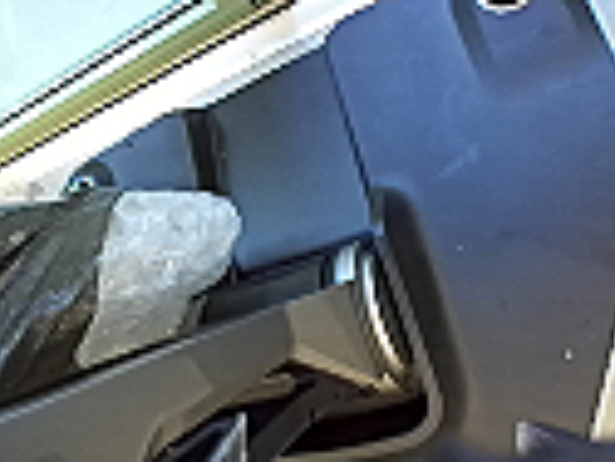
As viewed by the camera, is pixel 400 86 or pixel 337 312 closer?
pixel 337 312

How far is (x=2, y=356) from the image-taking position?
0.26 meters

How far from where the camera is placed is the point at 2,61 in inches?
43.97

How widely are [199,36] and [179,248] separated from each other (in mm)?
639

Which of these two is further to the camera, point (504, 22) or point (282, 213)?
point (282, 213)

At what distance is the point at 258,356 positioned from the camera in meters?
0.23

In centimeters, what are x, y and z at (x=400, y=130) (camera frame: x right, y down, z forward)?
(8.7, -9.5, 41.2)

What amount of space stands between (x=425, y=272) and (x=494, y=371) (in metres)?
0.09

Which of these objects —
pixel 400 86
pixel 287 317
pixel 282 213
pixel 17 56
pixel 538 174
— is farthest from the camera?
pixel 17 56

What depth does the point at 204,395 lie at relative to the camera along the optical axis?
18.2 centimetres

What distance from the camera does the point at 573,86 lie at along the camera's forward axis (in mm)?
352

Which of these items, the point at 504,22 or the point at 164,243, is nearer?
the point at 164,243

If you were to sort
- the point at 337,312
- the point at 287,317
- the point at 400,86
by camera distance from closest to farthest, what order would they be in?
the point at 287,317 < the point at 337,312 < the point at 400,86

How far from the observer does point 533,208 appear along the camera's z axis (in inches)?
13.89

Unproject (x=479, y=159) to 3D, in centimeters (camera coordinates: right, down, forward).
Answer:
(14.8, -6.1, 37.6)

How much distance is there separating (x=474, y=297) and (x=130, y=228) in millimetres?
268

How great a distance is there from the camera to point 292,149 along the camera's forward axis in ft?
1.66

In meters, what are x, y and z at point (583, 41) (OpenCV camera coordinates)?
(0.224, -0.154, 0.351)

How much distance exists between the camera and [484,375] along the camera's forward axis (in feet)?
1.15

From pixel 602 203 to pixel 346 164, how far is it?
0.23m

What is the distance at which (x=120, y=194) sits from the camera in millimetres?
318

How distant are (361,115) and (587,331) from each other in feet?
0.89

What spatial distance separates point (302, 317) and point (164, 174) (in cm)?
35.7
